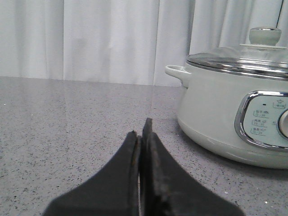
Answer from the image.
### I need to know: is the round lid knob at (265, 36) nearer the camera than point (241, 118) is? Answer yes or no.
no

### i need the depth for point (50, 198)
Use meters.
0.238 m

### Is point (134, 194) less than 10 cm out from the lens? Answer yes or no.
yes

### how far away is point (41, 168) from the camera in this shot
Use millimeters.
288 mm

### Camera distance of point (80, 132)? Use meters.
0.397 m

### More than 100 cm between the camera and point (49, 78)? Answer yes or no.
no

